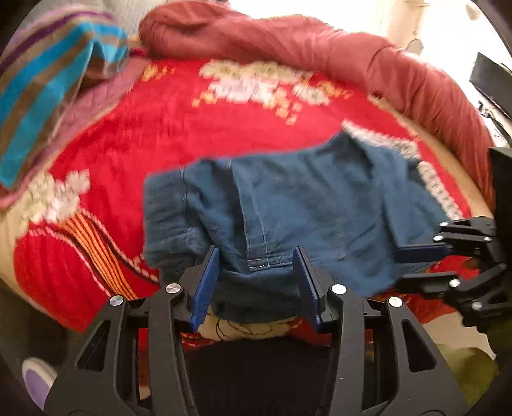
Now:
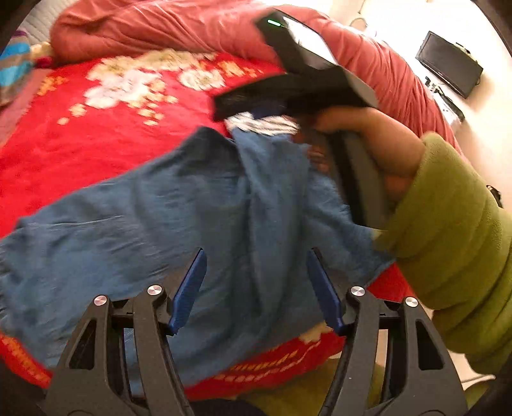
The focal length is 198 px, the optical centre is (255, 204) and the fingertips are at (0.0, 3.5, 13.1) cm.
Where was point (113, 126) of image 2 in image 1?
[252, 117]
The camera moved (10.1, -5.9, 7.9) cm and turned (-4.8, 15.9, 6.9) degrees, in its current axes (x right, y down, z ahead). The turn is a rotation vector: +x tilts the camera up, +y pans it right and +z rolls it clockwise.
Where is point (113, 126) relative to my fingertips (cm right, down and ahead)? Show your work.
In image 1: (252, 117)
Lens distortion: too large to triangulate
Estimated depth ≈ 21.4 cm
Right of the camera ≈ -20.6 cm
Down from the camera ≈ -11.3 cm
From the fingertips = (right, down, depth) - fingertips = (-20.6, -11.3, 21.4) - (0.0, 3.5, 13.1) = (-20.6, -14.8, 8.3) cm
Would the fingertips close on that exact spot? no
